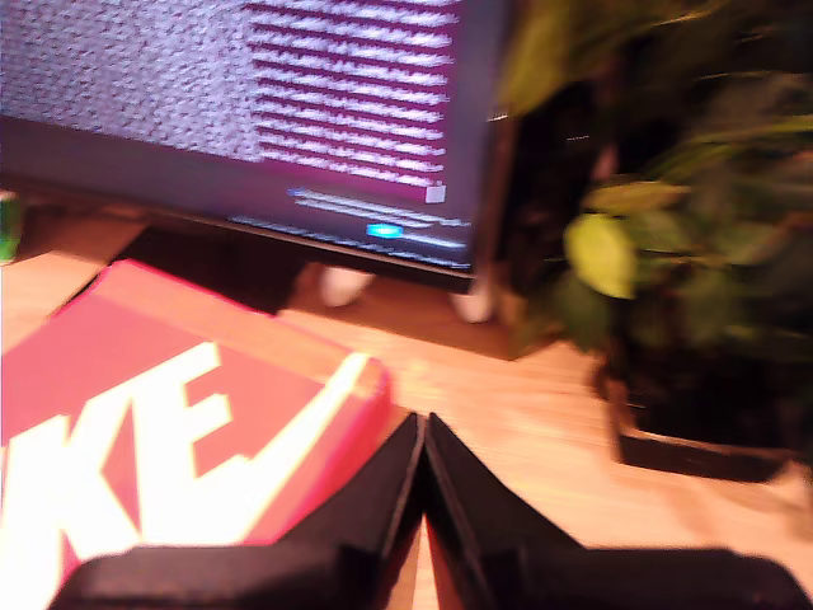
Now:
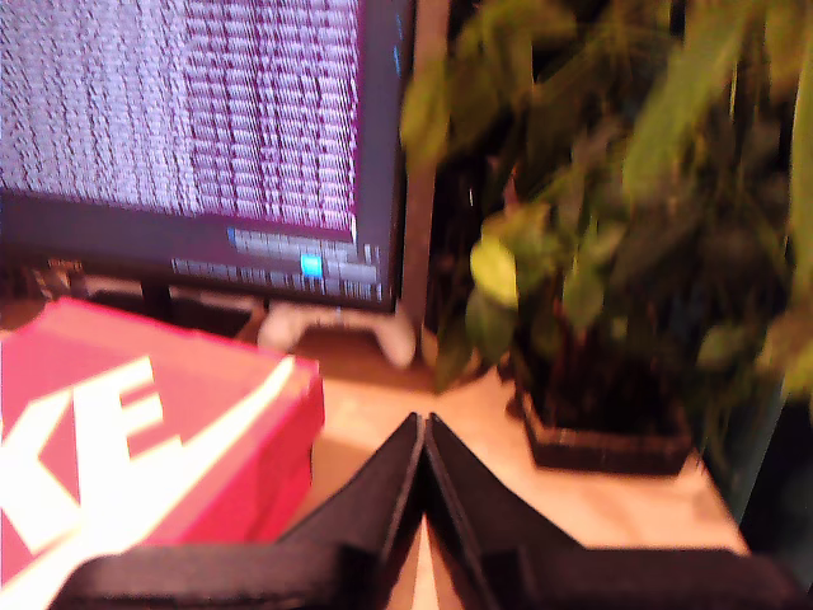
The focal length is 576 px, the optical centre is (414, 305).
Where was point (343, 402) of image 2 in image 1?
[410, 363]
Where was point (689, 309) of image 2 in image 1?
out of view
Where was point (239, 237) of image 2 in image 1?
[303, 194]
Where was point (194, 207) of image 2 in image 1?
[255, 161]
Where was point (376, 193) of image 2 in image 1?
[464, 160]
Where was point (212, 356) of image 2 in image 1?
[277, 341]
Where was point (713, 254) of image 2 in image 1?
out of view
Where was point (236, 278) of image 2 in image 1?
[301, 240]
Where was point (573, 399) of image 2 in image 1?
[664, 381]
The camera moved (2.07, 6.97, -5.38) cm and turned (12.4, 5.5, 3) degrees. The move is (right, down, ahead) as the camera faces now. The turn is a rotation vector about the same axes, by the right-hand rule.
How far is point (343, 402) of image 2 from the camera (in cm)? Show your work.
Same point in image 1: (410, 363)
Lens distortion: small
Corrected for the turn = (410, 363) rotated by (-12.4, -5.5, -3) degrees = (359, 496)
Shift in y = 496 − 402 = 94 px
Pixels from centre = 496 − 305 = 191 px
Depth = (focal length × move down − pixels from centre × move ahead) / shift = (576 × 6.97 − 191 × (-5.38)) / 94 = (4014.72 − (-1027.58)) / 94 = 5042.3 / 94 = 53.6 cm
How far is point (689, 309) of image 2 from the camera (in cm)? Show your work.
Same point in image 1: out of view, so can't triangulate
Depth by eye ≈ 40.8 cm
